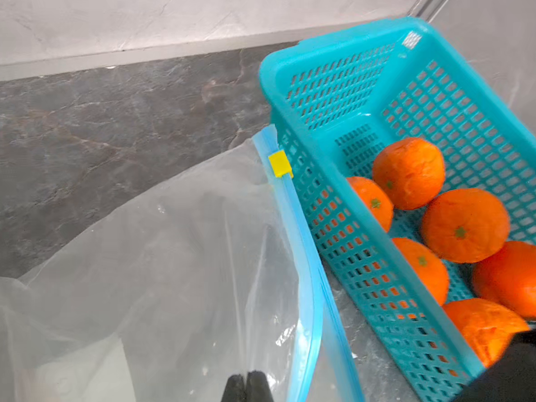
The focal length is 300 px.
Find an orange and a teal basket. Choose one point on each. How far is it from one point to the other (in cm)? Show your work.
Orange: at (465, 222), depth ≈ 29.3 cm
Teal basket: at (374, 84), depth ≈ 36.4 cm
Gap in the image plane ≈ 16.6 cm
Depth gap = 36.4 - 29.3 = 7.1 cm
Distance = √(gap in the image plane² + depth gap²) = √(16.6² + 7.1²) = 18.1 cm
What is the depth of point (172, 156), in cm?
29.7
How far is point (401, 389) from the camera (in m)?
0.27
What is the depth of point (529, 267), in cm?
28.8
